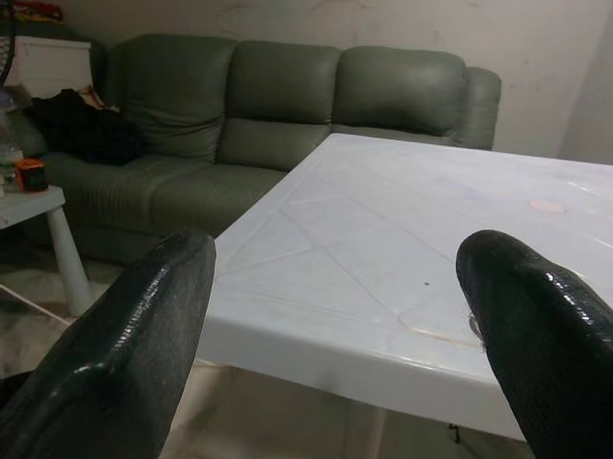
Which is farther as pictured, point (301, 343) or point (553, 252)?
point (553, 252)

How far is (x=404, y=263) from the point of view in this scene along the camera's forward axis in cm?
34.1

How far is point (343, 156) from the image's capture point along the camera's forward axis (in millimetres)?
712

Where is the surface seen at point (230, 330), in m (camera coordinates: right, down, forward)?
(-0.048, 0.067, 0.246)

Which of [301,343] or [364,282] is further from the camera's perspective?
[364,282]

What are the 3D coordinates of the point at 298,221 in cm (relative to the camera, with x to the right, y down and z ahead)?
(-0.9, -0.3, 41.1)

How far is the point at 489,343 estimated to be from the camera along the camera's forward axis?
87 mm

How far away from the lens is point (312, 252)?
0.346m

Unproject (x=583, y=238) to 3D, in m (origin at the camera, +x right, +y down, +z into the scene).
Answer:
(0.310, 0.016, 0.431)

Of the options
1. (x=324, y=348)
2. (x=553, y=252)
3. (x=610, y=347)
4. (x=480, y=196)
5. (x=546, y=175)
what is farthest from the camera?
(x=546, y=175)

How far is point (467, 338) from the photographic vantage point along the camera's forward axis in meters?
0.250

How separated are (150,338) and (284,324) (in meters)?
0.192

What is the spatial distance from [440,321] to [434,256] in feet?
0.338

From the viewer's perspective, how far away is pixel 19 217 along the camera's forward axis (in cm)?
101.8

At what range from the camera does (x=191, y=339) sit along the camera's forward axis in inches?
3.28

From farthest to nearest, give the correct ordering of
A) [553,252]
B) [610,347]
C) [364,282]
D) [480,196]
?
1. [480,196]
2. [553,252]
3. [364,282]
4. [610,347]

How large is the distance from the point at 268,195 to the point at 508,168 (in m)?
0.508

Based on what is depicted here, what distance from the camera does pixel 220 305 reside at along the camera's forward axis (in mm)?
263

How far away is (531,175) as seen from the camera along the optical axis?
0.705 m

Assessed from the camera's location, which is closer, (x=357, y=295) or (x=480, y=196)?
(x=357, y=295)

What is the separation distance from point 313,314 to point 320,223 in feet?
0.528

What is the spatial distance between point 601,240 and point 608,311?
0.459 metres

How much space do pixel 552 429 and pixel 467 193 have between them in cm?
52.9
